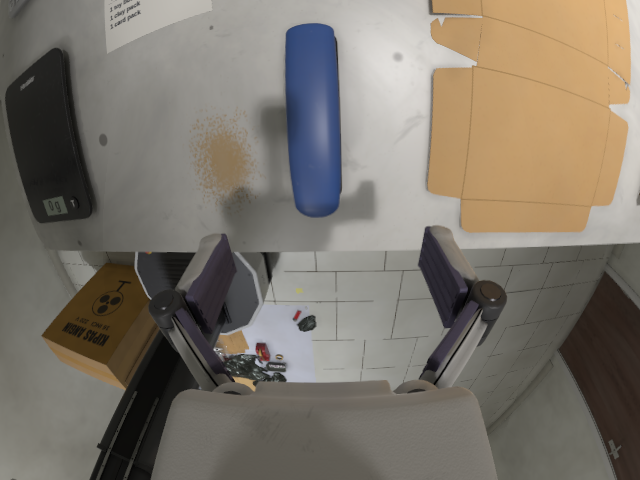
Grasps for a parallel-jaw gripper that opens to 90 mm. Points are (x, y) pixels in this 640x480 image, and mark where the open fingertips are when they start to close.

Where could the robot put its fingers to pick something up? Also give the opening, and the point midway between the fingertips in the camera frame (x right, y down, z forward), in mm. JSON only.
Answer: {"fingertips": [[276, 119], [354, 116]], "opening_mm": 57, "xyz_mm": [-4, -90, 190]}

